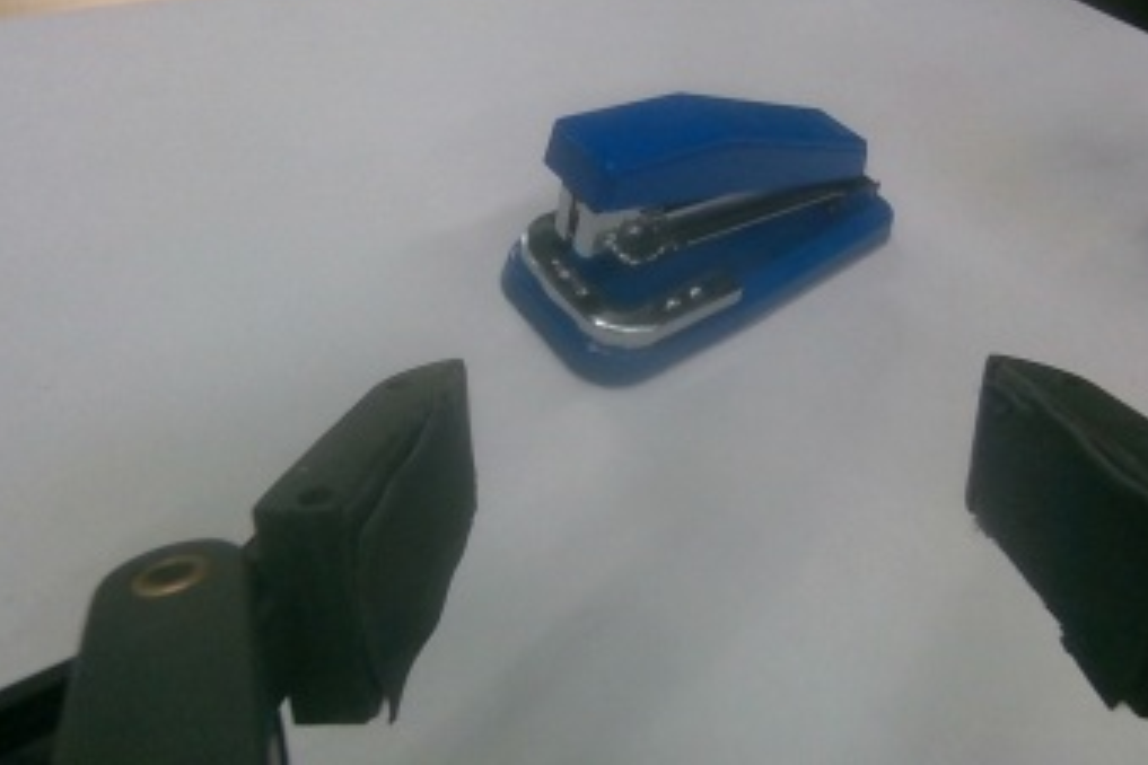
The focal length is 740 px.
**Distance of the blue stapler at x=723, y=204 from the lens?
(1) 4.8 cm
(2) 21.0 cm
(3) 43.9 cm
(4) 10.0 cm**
2

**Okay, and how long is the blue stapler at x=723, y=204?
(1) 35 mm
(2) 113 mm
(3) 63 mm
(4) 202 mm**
2

